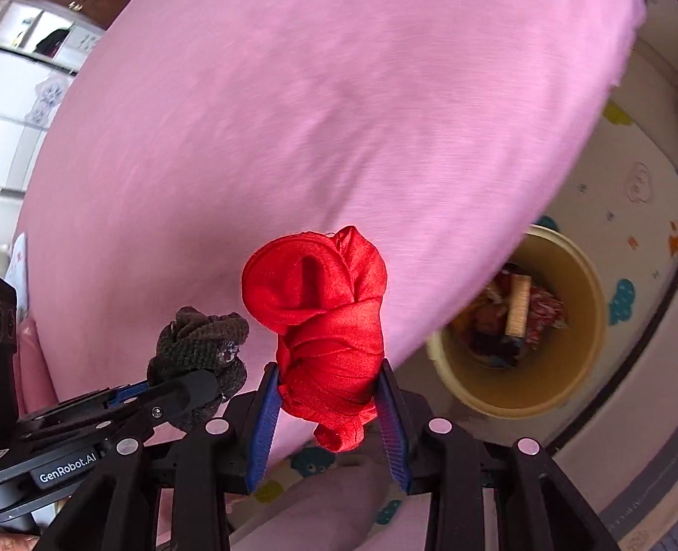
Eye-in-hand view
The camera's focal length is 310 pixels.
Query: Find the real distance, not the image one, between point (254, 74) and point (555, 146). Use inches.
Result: 12.0 inches.
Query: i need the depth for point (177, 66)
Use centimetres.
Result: 35.5 centimetres.
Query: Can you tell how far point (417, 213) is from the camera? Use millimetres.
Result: 203 millimetres.
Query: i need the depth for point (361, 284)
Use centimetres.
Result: 10.5 centimetres.
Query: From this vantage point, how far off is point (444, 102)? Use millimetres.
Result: 193 millimetres.
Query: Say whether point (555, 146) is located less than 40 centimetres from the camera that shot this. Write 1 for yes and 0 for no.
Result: 1
